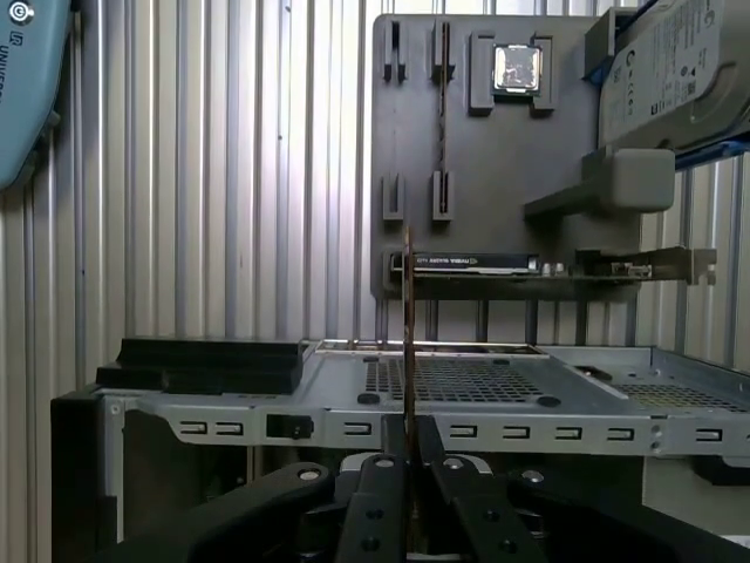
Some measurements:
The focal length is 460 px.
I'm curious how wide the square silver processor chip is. 3.4 cm
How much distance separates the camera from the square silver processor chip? 33.4 cm
